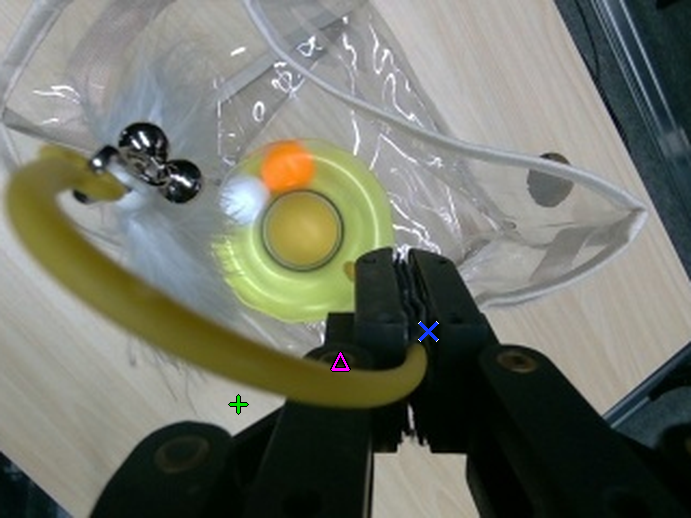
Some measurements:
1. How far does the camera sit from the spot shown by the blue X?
Its depth is about 8.4 cm.
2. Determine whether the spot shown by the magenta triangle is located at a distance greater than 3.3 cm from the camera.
yes
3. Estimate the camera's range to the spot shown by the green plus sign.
Close to 41.0 cm.
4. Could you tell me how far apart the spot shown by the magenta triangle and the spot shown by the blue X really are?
That's roughly 1.8 cm.
